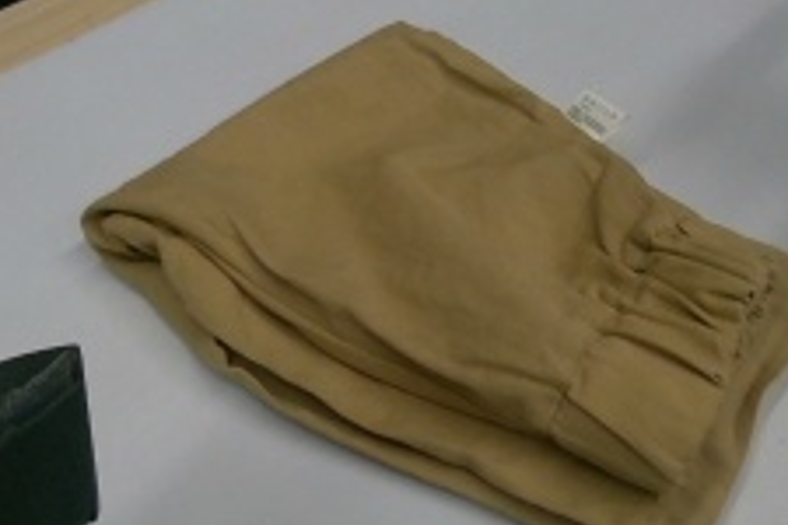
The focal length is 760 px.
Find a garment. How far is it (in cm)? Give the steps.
Pixel: (404, 253)
Edge pixels: (216, 131), (740, 462)
Size in the image = sqrt((740 - 216)**2 + (462 - 131)**2) = 620 px
Real size ~ 22.7 cm
Distance from the camera = focal length * real size / size in the image = 760 * 22.7 / 620 = 27.8 cm
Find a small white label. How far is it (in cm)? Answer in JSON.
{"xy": [593, 113], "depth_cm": 30.8}
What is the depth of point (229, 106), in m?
0.351
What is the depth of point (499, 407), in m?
0.221
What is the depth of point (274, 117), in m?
0.317
